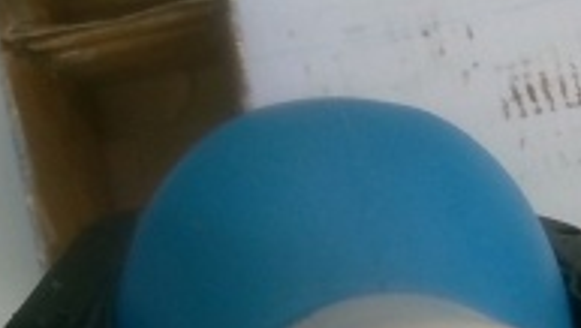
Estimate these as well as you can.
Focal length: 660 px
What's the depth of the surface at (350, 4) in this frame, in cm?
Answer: Close to 46.5 centimeters.
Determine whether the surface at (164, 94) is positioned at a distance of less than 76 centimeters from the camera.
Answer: Yes.
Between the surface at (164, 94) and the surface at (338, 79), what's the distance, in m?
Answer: They're about 0.121 meters apart.
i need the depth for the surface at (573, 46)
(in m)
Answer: 0.481 meters or so.
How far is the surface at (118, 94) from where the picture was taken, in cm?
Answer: 44.2 centimeters or so.
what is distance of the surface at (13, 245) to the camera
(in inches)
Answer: Somewhere near 17.4 inches.
